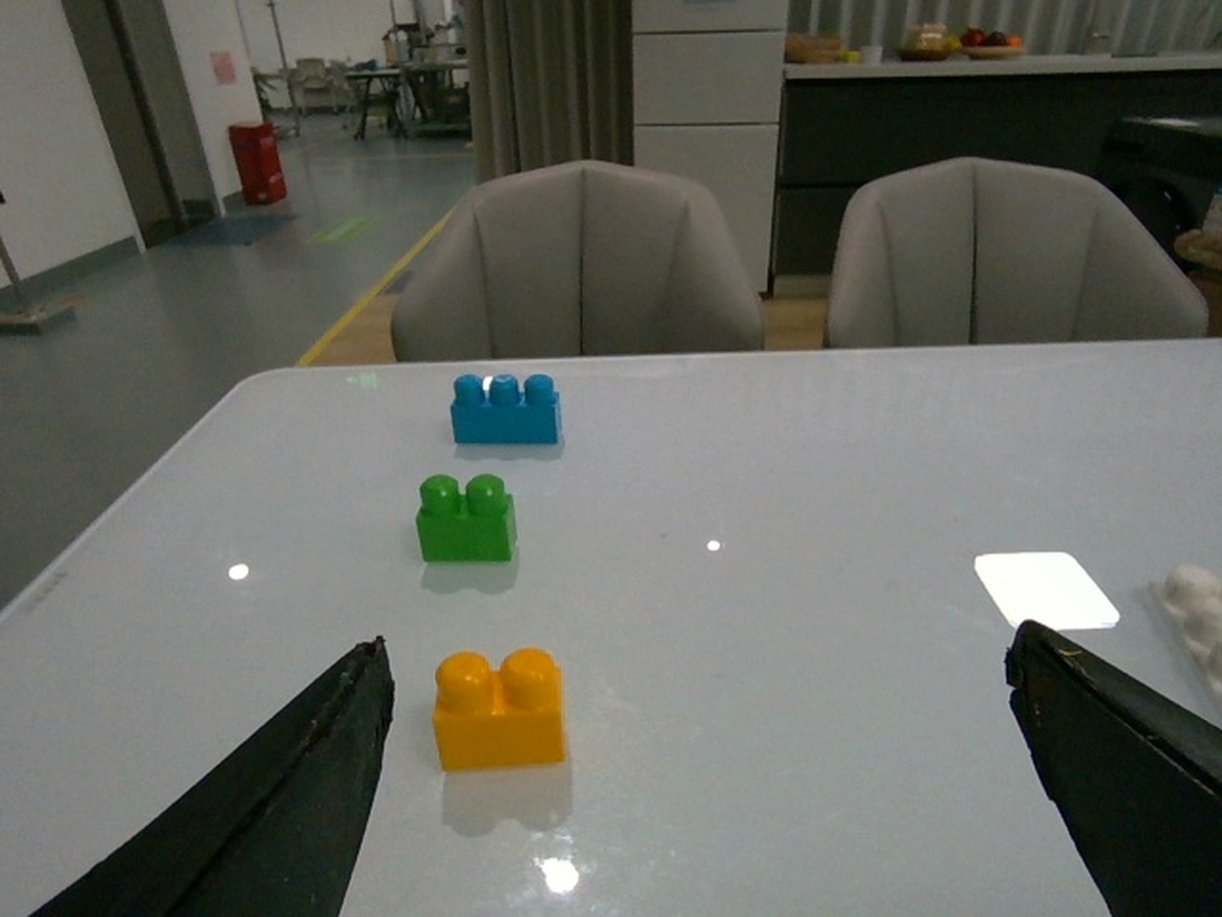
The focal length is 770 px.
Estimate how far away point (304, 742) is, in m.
0.08
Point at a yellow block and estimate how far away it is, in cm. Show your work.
Location: (501, 705)
Opposite edges: (433, 713), (563, 705)
Apparent size = √((563 − 433)² + (713 − 705)²) = 130 px
Actual size ≈ 6.4 cm
Distance from the camera = focal length × actual size / apparent size = 770 × 6.4 / 130 = 37.9 cm
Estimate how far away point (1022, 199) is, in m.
1.02
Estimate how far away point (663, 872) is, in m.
0.34
